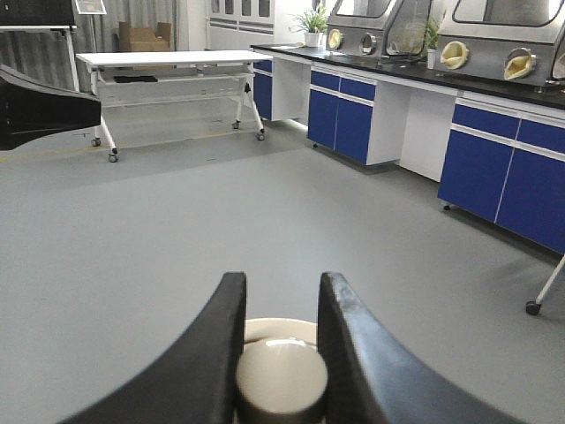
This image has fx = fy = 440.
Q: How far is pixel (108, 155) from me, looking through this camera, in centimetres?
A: 341.0
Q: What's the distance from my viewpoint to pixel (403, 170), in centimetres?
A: 331.7
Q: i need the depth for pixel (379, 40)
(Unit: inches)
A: 119.5
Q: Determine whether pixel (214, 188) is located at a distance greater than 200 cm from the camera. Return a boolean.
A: true
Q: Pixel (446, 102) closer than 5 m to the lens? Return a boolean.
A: true
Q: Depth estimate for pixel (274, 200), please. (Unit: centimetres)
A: 272.6
